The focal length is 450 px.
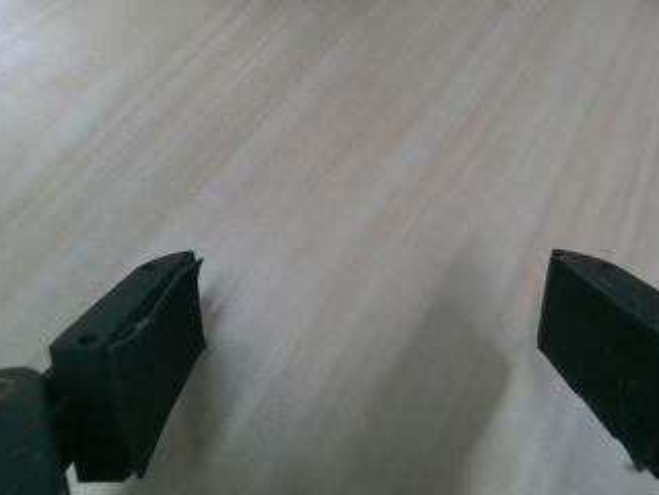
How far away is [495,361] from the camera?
107 millimetres

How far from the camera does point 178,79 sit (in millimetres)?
131

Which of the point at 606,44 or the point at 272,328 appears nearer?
the point at 272,328

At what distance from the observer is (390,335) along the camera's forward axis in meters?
0.106

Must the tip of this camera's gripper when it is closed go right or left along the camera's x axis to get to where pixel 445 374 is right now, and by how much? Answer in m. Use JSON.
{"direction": "right", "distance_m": 0.018}

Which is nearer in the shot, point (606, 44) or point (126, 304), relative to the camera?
point (126, 304)

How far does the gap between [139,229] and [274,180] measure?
37 millimetres

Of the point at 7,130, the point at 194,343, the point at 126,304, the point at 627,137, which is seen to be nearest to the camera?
the point at 126,304

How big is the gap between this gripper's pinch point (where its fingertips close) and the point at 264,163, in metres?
0.042

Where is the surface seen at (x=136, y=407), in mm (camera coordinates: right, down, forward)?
(-29, 24, 67)

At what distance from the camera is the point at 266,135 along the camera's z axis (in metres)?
0.127

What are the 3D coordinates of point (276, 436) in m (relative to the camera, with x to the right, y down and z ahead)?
(-0.011, 0.040, 0.095)

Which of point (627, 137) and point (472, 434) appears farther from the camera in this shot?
point (627, 137)

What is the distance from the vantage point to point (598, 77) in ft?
0.500

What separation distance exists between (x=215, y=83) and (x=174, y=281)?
0.076 m

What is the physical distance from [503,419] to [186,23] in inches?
5.68

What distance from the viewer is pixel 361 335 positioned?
0.346 ft

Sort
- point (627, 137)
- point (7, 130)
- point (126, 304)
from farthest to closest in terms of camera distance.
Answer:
point (627, 137) > point (7, 130) > point (126, 304)

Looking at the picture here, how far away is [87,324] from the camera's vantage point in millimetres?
66

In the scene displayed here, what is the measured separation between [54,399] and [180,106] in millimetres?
89

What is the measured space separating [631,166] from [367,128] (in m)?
0.083

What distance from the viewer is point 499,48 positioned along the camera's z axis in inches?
6.00

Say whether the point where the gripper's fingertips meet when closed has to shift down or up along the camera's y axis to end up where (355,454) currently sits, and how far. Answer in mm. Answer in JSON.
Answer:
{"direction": "down", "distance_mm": 36}

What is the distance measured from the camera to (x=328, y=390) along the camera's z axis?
9.9 cm

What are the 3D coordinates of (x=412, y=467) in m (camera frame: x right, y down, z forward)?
(0.018, 0.047, 0.095)

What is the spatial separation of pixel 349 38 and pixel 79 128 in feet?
0.285

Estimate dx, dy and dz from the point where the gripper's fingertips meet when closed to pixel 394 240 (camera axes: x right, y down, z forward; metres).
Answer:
(0.008, -0.009, 0.003)
